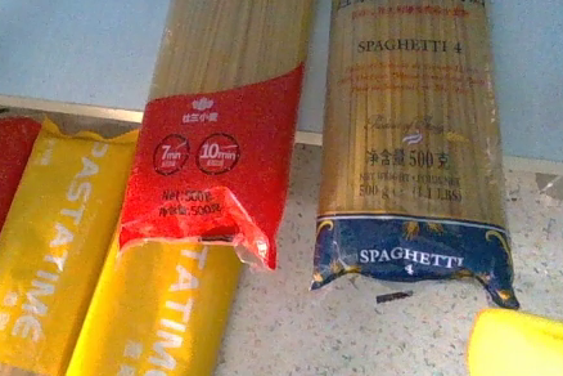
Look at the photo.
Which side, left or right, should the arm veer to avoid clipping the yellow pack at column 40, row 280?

Right.

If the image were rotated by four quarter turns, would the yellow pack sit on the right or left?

Left.

